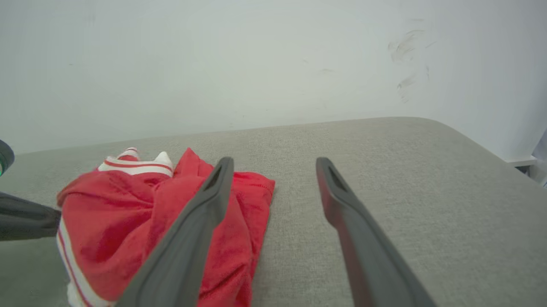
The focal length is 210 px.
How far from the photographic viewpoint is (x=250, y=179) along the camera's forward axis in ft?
0.789

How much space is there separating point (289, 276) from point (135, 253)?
117 mm

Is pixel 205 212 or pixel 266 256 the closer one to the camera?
pixel 205 212

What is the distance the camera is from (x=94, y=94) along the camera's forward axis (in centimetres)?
56.3

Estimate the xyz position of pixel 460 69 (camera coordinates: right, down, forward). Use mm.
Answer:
(488, -213, 520)

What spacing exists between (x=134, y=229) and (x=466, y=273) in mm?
259

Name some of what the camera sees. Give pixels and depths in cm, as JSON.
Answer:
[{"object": "pale wall", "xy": [256, 64], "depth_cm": 52.4}, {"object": "garment", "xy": [116, 212], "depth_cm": 15.3}]

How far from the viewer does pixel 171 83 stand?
1.799 ft

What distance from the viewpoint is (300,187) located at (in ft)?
0.840

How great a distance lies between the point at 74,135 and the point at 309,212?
0.785 metres

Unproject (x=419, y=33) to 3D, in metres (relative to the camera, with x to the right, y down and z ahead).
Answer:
(0.349, -0.282, 0.480)

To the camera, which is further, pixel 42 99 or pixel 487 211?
pixel 42 99

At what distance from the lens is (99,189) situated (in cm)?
16.4

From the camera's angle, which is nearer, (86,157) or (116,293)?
(116,293)

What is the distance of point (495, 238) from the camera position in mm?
182

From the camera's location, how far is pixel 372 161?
0.293 metres

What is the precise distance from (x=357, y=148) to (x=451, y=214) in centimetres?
14.5

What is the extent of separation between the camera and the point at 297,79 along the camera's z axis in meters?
0.542
